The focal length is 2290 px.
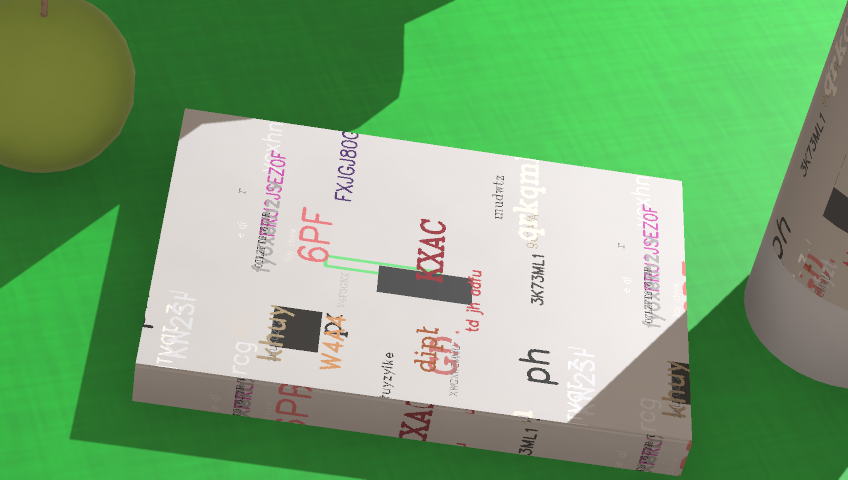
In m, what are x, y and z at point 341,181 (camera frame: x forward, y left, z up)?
(0.881, 0.032, 0.023)

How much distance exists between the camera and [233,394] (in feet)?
2.652

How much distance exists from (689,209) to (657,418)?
135mm

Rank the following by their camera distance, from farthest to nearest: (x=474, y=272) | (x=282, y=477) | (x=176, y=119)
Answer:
(x=176, y=119) → (x=474, y=272) → (x=282, y=477)

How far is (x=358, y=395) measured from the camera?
2.647 feet

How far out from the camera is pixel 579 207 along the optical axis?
891 millimetres

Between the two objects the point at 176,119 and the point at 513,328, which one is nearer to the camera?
the point at 513,328

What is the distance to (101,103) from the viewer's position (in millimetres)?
854

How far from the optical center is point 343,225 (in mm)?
864

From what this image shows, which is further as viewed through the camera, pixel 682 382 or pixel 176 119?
pixel 176 119

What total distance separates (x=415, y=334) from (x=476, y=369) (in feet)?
0.086

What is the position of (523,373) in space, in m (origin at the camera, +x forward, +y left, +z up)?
(0.825, -0.036, -0.048)

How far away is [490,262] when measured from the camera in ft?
2.828

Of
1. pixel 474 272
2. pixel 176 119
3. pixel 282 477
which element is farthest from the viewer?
pixel 176 119

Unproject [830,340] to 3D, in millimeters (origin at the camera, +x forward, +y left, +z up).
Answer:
(855, -152, -38)

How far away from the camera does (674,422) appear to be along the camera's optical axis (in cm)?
81.9

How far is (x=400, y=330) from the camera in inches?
32.70

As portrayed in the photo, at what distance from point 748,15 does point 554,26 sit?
0.302 feet

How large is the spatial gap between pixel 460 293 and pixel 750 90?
0.206 m

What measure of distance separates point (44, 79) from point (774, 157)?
0.310 m

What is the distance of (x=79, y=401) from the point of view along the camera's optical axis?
2.658ft

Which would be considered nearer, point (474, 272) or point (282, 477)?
point (282, 477)

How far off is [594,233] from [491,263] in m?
0.046
